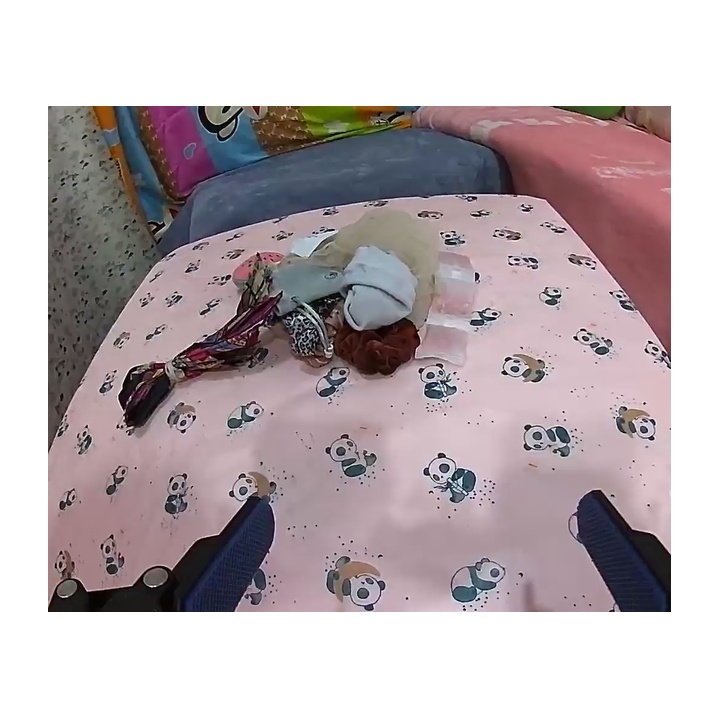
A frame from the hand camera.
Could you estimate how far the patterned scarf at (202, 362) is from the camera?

~32.5 centimeters

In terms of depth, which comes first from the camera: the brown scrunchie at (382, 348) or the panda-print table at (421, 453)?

the panda-print table

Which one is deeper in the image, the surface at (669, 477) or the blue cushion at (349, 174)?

the blue cushion at (349, 174)

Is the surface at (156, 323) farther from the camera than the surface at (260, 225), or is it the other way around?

the surface at (260, 225)

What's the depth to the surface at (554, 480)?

~21.2 centimeters

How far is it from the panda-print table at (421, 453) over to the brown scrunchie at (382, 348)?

~9.1 centimeters

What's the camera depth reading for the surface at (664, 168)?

~50.9 centimeters

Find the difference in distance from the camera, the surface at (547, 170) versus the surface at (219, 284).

~12.0 centimeters

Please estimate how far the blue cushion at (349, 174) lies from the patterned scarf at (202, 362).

~57.0 centimeters

